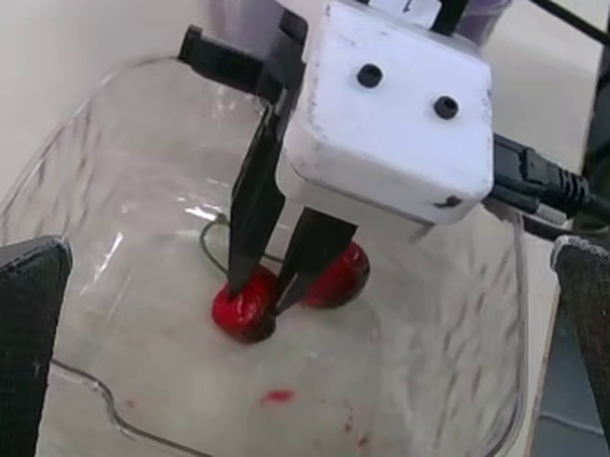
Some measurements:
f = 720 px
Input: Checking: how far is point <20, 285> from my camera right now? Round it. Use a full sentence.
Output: Measured from the camera, point <20, 285> is 8 cm away.
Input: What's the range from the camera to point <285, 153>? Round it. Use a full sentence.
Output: Point <285, 153> is at a depth of 16 cm.
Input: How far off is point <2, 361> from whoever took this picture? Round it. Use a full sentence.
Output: In camera coordinates, point <2, 361> has a depth of 7 cm.
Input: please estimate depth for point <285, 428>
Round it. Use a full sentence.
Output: The range from the camera to point <285, 428> is 25 cm.
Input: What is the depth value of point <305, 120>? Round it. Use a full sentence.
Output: The distance between the lens and point <305, 120> is 15 cm.
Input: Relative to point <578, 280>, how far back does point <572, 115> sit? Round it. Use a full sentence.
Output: Along the optical axis, point <572, 115> is offset behind point <578, 280> by 36 cm.
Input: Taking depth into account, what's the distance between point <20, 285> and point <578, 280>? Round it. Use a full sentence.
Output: Point <578, 280> lies at a distance from point <20, 285> of about 7 cm.
